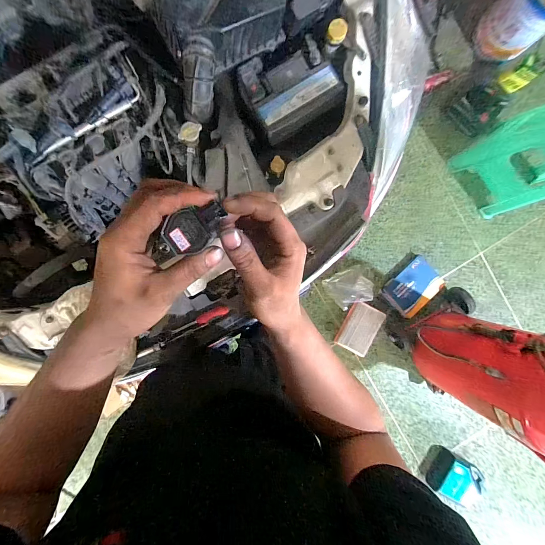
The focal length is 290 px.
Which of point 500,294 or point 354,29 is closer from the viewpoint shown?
point 354,29

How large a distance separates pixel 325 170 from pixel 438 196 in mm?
1044

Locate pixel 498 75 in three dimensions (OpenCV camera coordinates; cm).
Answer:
(107.0, -93.6, 142.2)

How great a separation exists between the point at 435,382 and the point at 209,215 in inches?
60.95

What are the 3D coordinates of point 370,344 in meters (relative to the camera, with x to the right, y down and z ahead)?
(0.506, 0.377, 1.517)

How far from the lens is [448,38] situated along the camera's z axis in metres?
1.541

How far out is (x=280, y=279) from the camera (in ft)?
0.873

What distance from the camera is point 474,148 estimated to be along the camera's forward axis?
4.773 feet

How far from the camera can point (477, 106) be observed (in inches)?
59.28

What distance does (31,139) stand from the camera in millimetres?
630

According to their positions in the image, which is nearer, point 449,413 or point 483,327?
point 483,327

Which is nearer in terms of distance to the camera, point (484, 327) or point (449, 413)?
point (484, 327)

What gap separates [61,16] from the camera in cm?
74.4

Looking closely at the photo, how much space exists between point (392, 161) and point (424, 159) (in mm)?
824

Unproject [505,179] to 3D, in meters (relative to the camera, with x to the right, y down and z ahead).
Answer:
(1.085, -0.433, 1.402)

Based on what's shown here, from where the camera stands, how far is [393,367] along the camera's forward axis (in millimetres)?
1575

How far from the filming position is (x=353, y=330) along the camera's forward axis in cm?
149.2

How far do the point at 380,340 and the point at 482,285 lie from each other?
613mm

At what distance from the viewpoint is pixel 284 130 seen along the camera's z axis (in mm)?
762

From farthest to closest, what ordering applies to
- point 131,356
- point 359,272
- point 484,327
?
point 359,272 > point 484,327 > point 131,356

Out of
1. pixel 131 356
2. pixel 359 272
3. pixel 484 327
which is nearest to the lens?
pixel 131 356

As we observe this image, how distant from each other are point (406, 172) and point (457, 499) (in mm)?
1670

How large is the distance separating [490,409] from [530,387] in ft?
0.625
